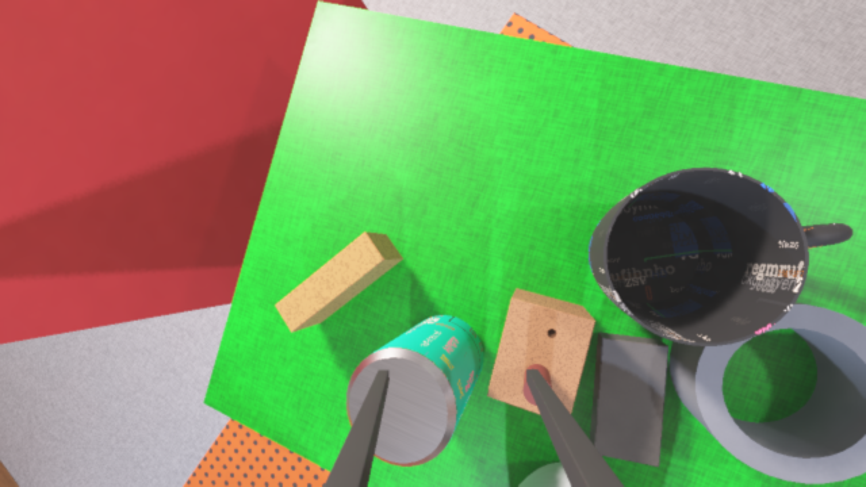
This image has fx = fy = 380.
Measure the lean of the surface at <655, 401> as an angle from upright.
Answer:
89 deg.
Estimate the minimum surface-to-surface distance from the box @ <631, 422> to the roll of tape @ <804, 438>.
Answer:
8 mm.
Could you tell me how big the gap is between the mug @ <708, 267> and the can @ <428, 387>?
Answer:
98 mm.
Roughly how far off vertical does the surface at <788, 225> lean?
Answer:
1 deg.
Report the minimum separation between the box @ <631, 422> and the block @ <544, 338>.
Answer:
15 mm.
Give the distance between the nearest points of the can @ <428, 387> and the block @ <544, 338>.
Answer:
11 mm.
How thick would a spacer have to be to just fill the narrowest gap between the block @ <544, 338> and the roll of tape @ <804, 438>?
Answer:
67 mm.
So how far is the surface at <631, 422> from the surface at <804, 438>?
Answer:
98 mm.
